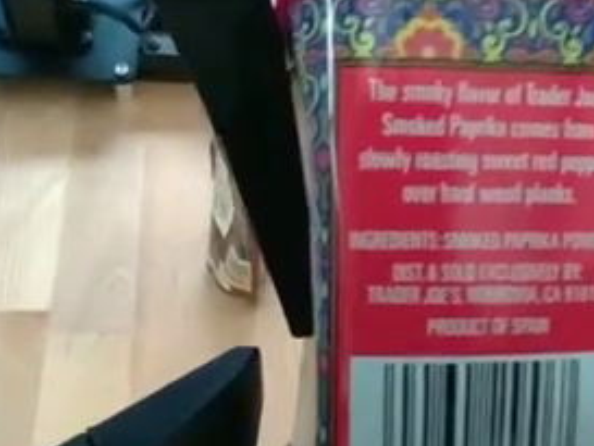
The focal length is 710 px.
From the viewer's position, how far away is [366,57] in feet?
0.25

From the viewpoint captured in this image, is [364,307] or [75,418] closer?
[364,307]

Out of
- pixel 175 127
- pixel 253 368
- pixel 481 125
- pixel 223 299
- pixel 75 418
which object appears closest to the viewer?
pixel 481 125

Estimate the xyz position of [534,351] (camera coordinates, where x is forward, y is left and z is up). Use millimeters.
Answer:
(77, -27, -15)

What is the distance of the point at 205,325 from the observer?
42.5 cm

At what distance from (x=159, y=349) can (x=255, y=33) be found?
33.9 cm

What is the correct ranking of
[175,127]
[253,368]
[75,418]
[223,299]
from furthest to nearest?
1. [175,127]
2. [223,299]
3. [75,418]
4. [253,368]

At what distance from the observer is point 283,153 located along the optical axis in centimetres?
10.2

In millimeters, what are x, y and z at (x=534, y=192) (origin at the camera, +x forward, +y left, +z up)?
(77, -27, 3)

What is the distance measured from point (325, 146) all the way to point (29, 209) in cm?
41.7

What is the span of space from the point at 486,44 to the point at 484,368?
0.118 ft

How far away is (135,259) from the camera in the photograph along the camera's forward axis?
0.45 meters

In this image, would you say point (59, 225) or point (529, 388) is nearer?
point (529, 388)

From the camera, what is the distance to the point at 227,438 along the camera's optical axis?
8.9cm

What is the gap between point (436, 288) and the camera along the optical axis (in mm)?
77

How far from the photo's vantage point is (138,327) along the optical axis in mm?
420

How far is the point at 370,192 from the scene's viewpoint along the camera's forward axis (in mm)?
77

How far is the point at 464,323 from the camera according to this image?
0.252 ft

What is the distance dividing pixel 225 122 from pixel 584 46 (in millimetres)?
49

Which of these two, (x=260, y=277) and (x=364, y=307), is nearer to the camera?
(x=364, y=307)

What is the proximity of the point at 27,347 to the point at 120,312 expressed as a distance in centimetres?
5.3

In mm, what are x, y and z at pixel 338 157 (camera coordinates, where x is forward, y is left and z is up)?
(77, -5, 7)
